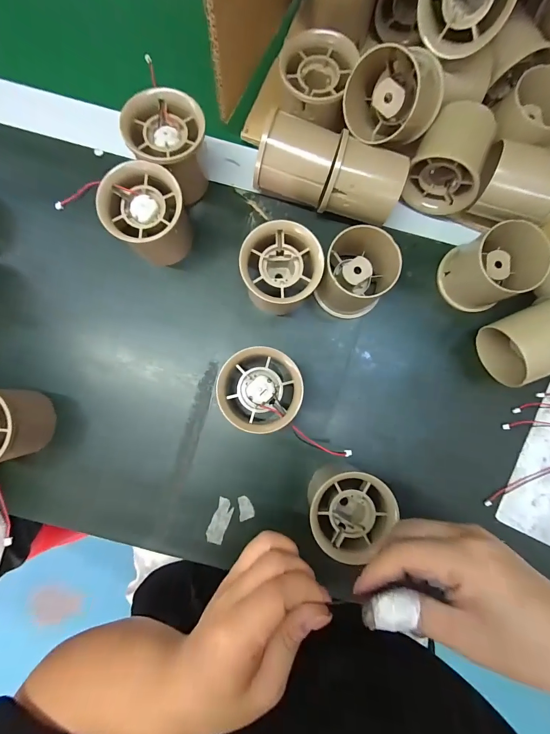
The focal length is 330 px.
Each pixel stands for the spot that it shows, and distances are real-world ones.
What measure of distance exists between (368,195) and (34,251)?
0.918 ft

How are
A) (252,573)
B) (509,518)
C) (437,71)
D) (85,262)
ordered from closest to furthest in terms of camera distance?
(252,573)
(437,71)
(509,518)
(85,262)

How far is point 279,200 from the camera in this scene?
27.8 centimetres

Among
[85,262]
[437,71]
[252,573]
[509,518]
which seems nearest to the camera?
[252,573]

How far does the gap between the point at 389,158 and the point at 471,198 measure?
0.228 ft

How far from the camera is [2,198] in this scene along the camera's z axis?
279mm

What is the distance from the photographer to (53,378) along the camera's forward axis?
286mm

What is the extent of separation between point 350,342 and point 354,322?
0.061 ft

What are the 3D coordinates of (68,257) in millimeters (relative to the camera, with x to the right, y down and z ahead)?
(-183, -97, 295)

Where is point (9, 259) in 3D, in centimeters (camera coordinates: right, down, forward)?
(-22.5, -9.1, 28.2)

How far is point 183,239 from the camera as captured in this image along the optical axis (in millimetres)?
268

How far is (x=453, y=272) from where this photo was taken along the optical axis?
0.260 m

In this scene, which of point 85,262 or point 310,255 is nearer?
point 310,255

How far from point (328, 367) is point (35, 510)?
26.1cm

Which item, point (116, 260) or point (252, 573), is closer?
point (252, 573)

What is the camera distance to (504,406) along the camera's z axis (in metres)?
0.267

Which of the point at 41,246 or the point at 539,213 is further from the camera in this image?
the point at 41,246

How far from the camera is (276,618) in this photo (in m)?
0.159

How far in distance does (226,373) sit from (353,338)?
0.464 ft

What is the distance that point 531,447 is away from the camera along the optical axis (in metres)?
0.267

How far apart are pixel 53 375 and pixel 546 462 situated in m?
0.415

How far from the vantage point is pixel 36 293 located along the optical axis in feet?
0.945

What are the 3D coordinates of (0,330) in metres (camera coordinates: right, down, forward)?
(-0.228, -0.030, 0.277)
